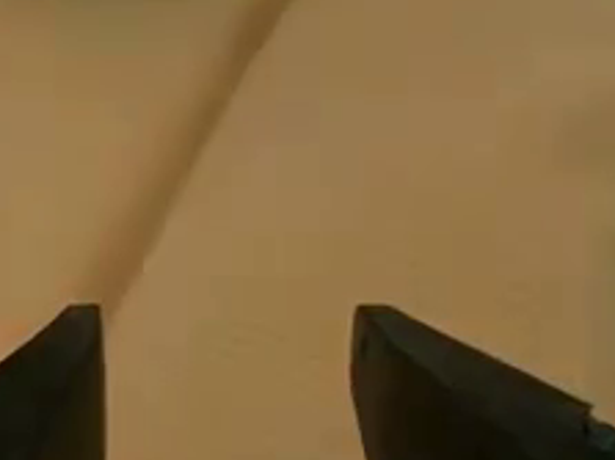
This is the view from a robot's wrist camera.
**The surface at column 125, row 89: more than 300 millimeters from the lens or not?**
no

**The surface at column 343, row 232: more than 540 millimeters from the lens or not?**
no

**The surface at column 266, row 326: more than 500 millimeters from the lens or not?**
no

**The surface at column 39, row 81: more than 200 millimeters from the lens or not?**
yes

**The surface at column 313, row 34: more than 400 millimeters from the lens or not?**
no

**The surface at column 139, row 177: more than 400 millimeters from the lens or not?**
no

